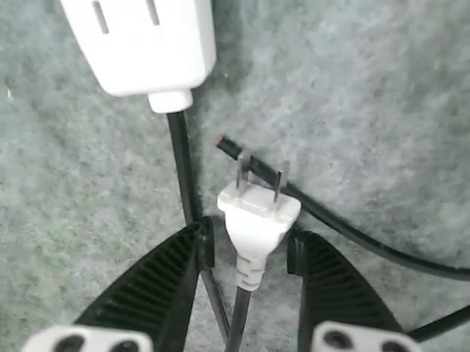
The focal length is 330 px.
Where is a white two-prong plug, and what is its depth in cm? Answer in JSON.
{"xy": [256, 213], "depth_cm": 10.7}
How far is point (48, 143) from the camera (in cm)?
11.1
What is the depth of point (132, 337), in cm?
7.3
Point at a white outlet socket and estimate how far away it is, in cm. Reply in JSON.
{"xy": [139, 45], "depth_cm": 7.6}
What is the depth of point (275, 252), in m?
0.126
